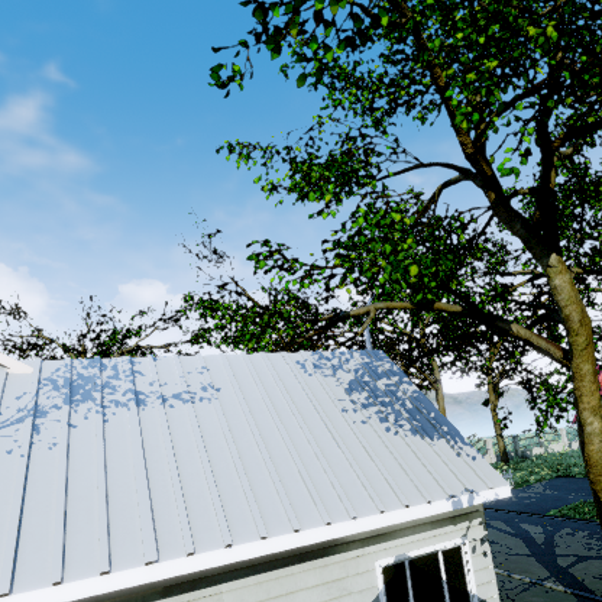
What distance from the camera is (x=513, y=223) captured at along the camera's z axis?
34.8 feet

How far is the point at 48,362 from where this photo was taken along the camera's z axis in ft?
29.5

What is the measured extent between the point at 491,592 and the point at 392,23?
11.2 m

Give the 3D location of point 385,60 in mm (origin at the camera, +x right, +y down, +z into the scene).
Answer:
(2589, -7178, 14408)

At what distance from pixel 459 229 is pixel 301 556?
33.2 ft

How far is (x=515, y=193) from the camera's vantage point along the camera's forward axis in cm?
1211

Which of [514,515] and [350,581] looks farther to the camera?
[514,515]

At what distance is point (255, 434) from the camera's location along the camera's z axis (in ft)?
26.6

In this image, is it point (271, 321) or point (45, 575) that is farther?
point (271, 321)

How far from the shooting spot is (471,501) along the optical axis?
7742 millimetres

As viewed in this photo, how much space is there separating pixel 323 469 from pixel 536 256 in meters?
6.58

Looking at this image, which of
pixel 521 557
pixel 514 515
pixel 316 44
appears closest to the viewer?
pixel 316 44

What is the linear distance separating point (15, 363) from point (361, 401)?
6.63m

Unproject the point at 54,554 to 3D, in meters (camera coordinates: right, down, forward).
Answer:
(-2.95, 3.07, 5.50)

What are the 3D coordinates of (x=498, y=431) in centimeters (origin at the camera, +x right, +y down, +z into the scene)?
(1637, 1092, 3676)

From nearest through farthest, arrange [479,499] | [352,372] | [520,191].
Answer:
[479,499], [352,372], [520,191]

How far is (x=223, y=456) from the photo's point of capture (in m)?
7.55

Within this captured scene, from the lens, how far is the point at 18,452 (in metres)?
6.90

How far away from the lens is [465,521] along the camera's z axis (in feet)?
26.6

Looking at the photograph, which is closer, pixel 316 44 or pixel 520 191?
pixel 316 44

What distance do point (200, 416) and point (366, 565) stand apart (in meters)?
3.81

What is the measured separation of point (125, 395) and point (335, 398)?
13.4ft

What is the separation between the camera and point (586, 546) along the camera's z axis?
1456cm
